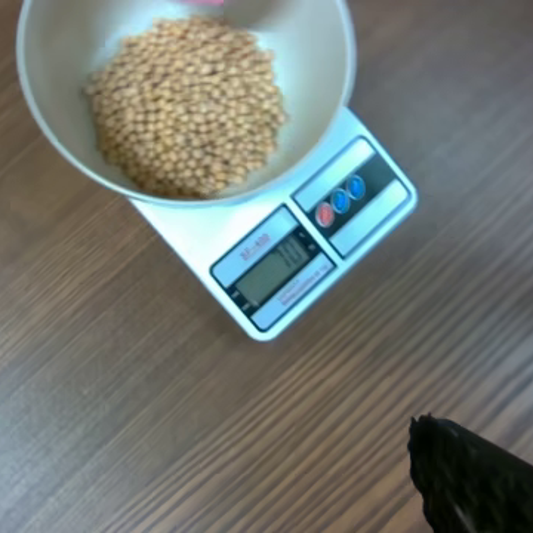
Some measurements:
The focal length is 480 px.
end-effector offset to the bowl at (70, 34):
7.6 cm left / 7.2 cm up / 23.7 cm forward.
hand lateral shift for the scale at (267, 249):
4.3 cm right.
end effector to the scale axial:
21.3 cm.
